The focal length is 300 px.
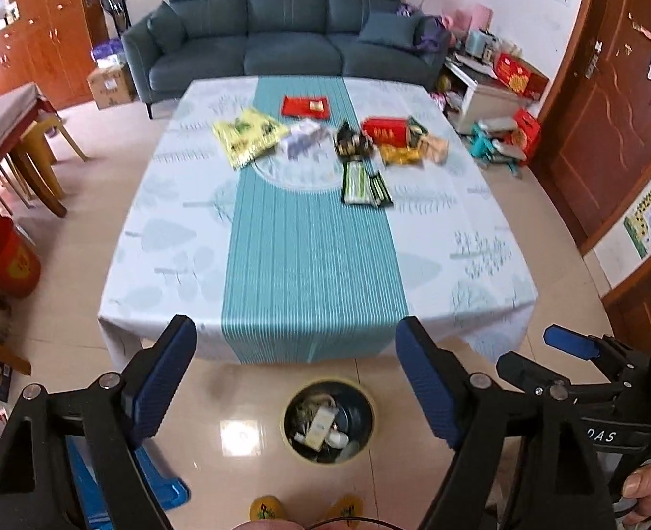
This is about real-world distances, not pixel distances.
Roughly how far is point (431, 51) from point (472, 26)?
962 mm

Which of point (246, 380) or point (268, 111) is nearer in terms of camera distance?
point (268, 111)

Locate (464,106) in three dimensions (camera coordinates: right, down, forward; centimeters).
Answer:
(95.0, -101.6, 165.7)

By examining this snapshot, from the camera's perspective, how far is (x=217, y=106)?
57.9cm

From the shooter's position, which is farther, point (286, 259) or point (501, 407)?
point (286, 259)

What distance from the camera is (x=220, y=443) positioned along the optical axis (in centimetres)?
79.3

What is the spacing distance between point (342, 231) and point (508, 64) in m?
2.112

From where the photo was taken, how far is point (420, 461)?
83.0cm

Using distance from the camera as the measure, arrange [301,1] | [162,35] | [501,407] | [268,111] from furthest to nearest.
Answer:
[301,1] → [162,35] → [268,111] → [501,407]

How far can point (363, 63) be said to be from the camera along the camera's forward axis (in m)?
1.509

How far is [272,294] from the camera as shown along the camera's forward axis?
0.369m

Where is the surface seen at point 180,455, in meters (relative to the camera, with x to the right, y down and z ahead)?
(-0.435, 0.621, 0.741)

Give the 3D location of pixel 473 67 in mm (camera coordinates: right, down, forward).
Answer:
(1080, -1328, 1596)

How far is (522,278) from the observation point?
42.5 cm

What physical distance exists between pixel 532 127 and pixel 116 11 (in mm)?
3253

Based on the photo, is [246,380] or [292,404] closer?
[292,404]

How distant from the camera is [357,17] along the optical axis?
5.461 ft

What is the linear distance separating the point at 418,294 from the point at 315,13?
2.185 m

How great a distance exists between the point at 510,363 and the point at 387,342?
0.285m

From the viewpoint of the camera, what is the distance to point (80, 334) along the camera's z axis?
2.856ft

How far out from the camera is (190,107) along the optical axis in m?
0.574

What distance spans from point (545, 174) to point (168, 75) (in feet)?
8.747

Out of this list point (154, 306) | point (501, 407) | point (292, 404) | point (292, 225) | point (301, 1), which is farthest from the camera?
point (301, 1)
